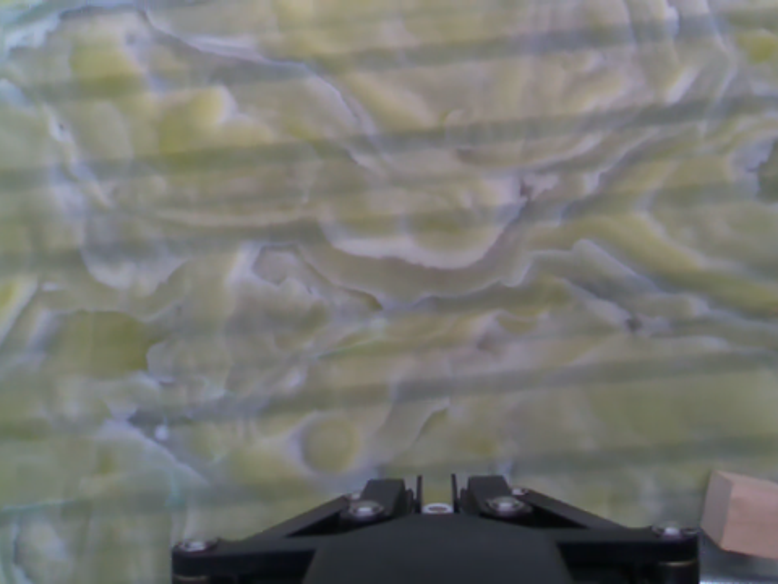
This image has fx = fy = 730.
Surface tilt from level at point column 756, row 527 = 2 degrees
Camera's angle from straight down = 6 degrees
